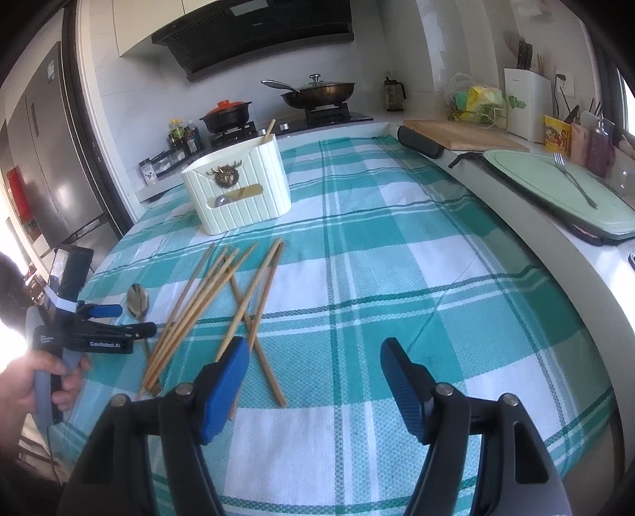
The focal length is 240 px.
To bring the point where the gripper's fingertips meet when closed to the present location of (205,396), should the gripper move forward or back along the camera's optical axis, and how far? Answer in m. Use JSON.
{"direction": "back", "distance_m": 0.059}

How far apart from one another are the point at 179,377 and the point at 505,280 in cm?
34.5

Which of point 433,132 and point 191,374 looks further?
point 433,132

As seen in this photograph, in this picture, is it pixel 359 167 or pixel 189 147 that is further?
pixel 189 147

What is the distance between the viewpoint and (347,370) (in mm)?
177

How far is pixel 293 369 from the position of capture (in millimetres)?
187

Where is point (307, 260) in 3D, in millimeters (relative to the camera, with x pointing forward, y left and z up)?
(292, 7, 17)

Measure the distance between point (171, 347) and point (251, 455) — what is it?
149mm

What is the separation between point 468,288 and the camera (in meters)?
0.21

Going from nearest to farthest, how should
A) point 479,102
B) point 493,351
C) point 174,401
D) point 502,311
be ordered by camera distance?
point 174,401, point 493,351, point 502,311, point 479,102

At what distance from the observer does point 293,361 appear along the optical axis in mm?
193

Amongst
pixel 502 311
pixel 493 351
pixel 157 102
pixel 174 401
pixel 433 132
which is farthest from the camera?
pixel 157 102

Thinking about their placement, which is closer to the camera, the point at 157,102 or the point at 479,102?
the point at 479,102

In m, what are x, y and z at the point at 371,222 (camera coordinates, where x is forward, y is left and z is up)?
(0.324, -0.079, 0.071)

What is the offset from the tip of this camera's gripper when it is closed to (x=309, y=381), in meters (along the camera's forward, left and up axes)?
(0.048, 0.004, -0.046)

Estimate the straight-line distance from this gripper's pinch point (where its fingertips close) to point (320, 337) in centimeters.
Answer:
7.9

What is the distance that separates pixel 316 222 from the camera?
354 mm

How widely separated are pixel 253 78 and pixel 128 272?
119.4cm

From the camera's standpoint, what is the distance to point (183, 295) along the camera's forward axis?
11.30 inches

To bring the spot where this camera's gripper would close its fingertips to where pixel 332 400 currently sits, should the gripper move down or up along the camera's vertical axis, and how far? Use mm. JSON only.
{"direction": "down", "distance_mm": 55}

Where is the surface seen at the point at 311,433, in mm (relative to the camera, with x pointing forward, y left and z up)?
(144, 1, -110)

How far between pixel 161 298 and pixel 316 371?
24.9cm

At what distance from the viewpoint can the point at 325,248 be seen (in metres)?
0.30

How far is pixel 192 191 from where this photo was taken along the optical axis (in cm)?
34.2

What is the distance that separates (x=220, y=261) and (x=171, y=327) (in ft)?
0.39

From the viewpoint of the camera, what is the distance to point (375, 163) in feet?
1.66

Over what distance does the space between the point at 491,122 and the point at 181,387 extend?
3.165ft
